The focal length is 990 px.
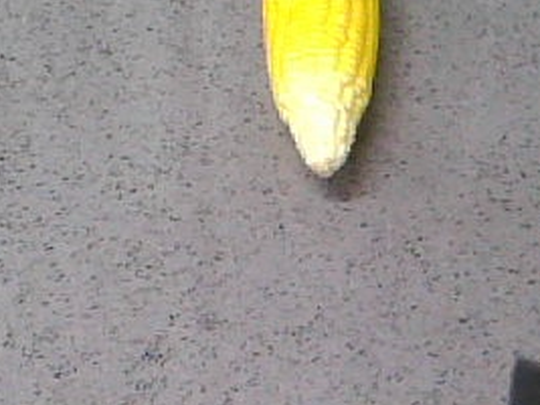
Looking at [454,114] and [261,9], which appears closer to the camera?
[454,114]

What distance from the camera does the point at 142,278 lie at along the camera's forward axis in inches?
13.67

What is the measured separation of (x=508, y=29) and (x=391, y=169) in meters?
0.10

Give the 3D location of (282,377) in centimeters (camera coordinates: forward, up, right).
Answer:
(31.9, -5.6, 0.4)

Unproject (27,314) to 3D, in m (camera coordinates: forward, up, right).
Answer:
(0.337, -0.038, -0.083)

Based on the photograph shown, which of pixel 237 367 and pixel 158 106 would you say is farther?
pixel 158 106

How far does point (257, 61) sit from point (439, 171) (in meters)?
0.10

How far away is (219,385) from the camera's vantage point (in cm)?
31.7

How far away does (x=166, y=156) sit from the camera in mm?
390

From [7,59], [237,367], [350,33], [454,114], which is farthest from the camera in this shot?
[7,59]

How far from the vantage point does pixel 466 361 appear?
1.063 feet

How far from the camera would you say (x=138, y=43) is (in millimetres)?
439

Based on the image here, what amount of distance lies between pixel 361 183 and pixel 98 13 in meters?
0.16

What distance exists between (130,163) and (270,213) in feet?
0.20

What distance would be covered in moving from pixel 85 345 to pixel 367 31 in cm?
16.0

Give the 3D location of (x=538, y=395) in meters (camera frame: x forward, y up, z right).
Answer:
(0.111, -0.021, 0.029)

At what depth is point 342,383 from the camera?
318 millimetres

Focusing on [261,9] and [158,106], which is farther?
[261,9]

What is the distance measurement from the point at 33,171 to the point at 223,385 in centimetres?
12.4

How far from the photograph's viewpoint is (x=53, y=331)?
33.2 cm

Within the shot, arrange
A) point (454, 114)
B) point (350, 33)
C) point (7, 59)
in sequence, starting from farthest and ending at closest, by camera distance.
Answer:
point (7, 59)
point (454, 114)
point (350, 33)

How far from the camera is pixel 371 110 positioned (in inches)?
16.05

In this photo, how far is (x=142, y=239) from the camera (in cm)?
36.0
